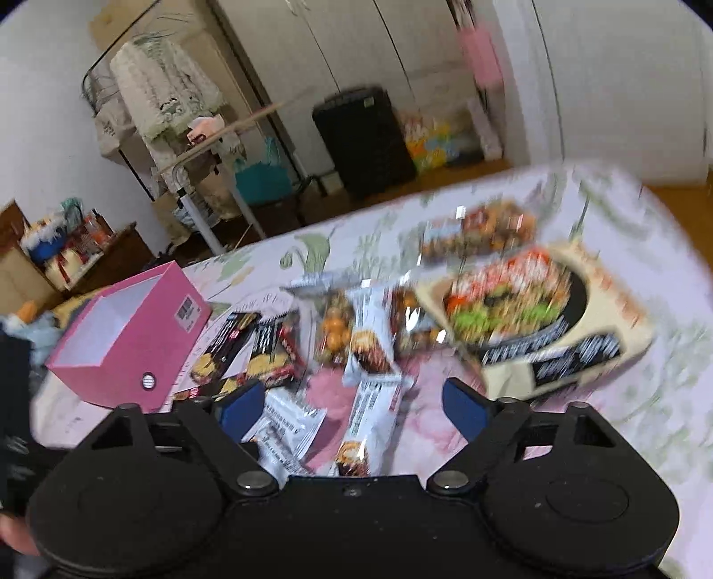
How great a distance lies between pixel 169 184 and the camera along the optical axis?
4.526 ft

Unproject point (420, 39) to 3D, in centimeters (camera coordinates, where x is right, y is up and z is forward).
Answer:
(34.7, 135.7, 123.1)

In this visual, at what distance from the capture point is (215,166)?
1.283m

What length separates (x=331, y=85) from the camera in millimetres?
1429

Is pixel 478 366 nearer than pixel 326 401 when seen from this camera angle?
Yes

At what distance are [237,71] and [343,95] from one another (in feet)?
2.271

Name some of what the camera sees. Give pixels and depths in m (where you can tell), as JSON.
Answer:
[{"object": "white packs", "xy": [369, 409], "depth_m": 0.243}, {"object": "black suitcase", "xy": [363, 138], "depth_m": 1.434}, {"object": "clothes rack", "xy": [137, 175], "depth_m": 1.678}, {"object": "cluttered cabinet", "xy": [67, 258]}]

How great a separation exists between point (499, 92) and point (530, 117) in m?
0.276

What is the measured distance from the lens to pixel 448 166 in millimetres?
1586

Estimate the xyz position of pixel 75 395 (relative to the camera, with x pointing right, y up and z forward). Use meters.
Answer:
(-0.630, -0.194, 0.545)

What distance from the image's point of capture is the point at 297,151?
1663 mm

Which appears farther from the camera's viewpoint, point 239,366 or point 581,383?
point 239,366

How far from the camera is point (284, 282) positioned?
19.08 inches

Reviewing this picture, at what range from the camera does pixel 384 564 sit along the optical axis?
0.038m

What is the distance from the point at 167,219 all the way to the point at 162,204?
0.340 feet

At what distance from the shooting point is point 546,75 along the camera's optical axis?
0.794m

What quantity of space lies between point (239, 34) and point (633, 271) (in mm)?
1880

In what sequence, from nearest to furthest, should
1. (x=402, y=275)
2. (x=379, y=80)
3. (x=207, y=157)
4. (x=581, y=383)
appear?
(x=581, y=383), (x=402, y=275), (x=379, y=80), (x=207, y=157)
